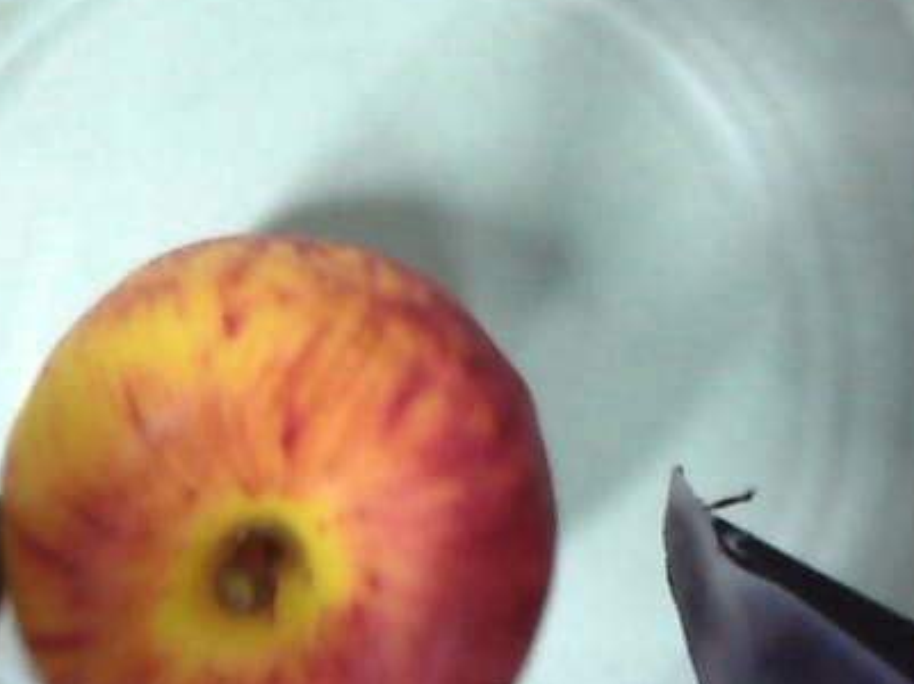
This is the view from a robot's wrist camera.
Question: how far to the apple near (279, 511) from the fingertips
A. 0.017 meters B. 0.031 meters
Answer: B. 0.031 meters

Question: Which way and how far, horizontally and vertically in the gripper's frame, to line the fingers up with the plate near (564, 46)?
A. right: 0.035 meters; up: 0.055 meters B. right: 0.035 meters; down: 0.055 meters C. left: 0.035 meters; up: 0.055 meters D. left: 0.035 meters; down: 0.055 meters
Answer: A. right: 0.035 meters; up: 0.055 meters

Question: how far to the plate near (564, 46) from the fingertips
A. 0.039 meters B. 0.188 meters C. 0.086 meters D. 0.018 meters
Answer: C. 0.086 meters

